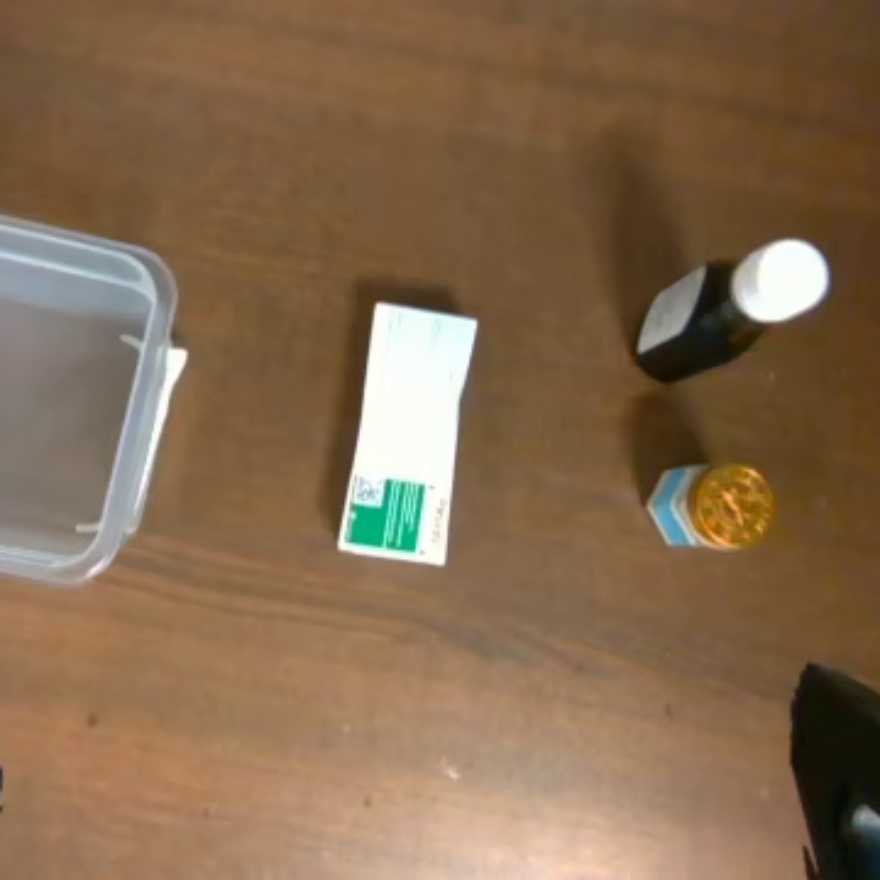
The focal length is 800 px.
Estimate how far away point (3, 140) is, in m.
0.414
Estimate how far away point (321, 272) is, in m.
0.418
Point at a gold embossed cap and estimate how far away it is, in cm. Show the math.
Pixel: (729, 499)
Opposite edges: (690, 507), (773, 507)
Span in pixels = 773 - 690 = 83 px
True span ≈ 4.0 cm
Depth = focal length · true span / span in pixels = 800 · 4.0 / 83 = 38.6 cm
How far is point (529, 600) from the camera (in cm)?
40.7
